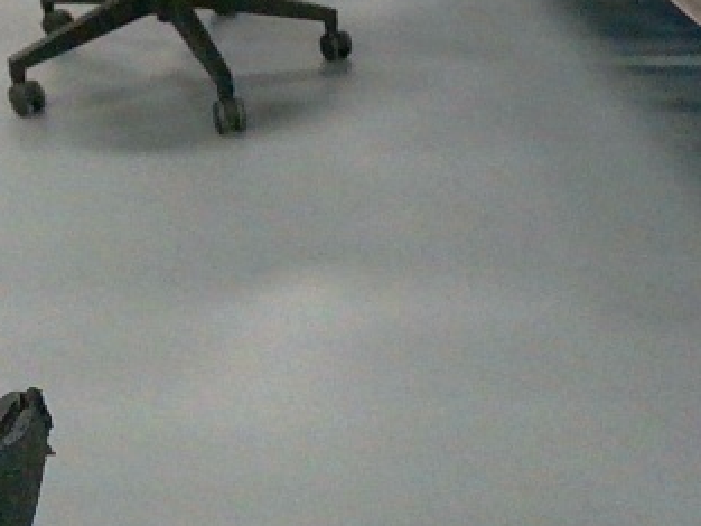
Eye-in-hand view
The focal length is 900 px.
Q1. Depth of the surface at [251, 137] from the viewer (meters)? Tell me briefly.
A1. That's 1.46 metres.

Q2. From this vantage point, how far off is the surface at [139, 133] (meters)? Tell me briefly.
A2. The depth is 1.47 metres.

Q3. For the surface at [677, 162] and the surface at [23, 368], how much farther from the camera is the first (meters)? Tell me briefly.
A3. It's 0.44 metres farther away.

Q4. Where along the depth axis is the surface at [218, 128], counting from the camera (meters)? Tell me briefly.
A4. I'd say 1.47 metres.

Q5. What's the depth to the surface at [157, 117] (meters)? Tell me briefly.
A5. Somewhere near 1.52 metres.

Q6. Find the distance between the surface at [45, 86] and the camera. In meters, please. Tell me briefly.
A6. It's about 1.62 metres away.

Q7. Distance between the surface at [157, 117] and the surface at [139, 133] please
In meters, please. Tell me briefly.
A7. Best guess: 0.07 metres.

